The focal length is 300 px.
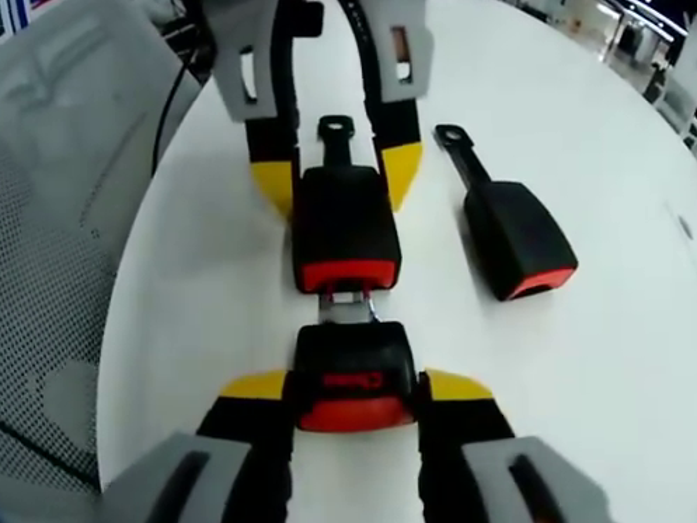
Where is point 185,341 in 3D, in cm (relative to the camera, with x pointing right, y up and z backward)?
(-8.4, -4.2, -13.4)

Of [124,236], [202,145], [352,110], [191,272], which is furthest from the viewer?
[352,110]

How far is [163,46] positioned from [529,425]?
1.433 ft

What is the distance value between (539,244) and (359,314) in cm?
10.0

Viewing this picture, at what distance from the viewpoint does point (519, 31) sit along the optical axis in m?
0.525

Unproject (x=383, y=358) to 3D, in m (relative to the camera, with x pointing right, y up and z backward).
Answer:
(0.014, -0.038, -0.112)

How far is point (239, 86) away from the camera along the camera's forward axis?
0.109 m

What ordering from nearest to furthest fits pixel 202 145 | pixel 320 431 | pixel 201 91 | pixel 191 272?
1. pixel 320 431
2. pixel 191 272
3. pixel 202 145
4. pixel 201 91

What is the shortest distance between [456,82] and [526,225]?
23.5 centimetres

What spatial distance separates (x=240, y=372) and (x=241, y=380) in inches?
1.56

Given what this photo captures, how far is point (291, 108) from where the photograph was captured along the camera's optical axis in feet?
0.418

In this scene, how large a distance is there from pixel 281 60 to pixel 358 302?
11.8 centimetres

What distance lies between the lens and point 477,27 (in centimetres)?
46.0

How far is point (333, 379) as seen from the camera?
0.107 m

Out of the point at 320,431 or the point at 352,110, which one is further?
the point at 352,110

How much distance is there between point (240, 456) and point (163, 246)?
149 mm

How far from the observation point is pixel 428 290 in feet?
0.503

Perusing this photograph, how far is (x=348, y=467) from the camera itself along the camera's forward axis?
0.109 m

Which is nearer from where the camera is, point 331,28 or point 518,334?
point 518,334

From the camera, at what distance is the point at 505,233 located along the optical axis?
139 mm

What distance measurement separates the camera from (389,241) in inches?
5.22

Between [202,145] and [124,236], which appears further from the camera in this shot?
[202,145]

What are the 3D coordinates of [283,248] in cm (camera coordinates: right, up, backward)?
(-3.6, 0.7, -16.3)
